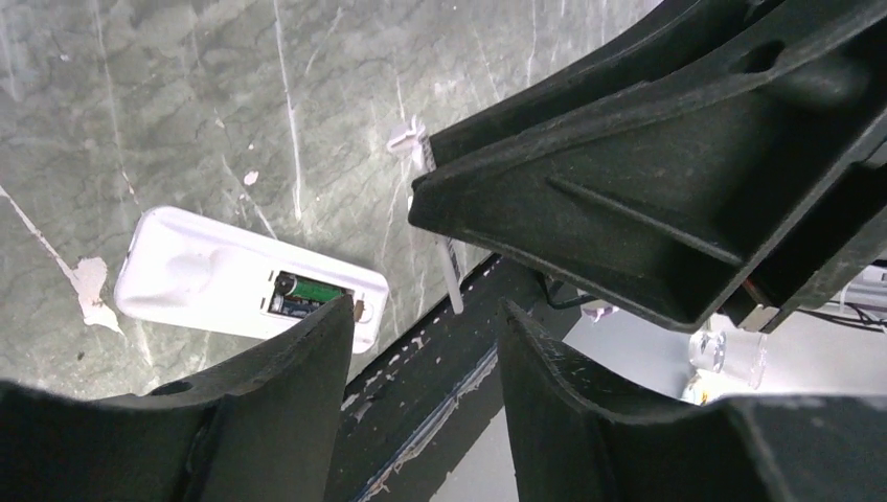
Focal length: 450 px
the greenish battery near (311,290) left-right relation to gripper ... left
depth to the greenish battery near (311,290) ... 23.3 centimetres
